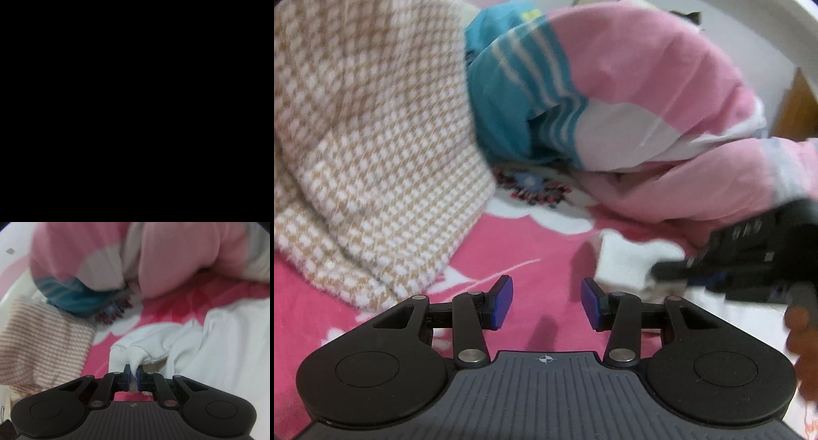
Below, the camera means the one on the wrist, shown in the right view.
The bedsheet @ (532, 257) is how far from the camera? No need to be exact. About 234 mm.
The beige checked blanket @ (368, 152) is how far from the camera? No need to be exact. About 154 mm.
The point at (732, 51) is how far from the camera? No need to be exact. About 1404 mm.
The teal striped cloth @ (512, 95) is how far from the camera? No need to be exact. About 258 mm.
